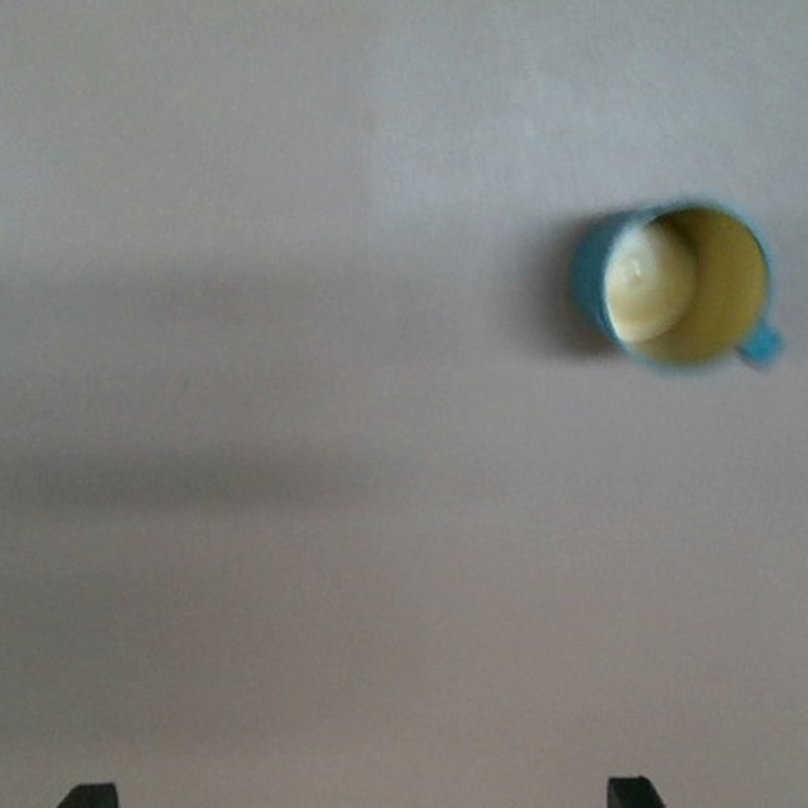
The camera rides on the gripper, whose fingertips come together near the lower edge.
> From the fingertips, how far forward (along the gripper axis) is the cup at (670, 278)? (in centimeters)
33.0 cm
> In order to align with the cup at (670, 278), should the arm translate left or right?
right
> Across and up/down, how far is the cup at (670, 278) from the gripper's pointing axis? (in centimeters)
right by 15.7 cm, then up by 14.5 cm
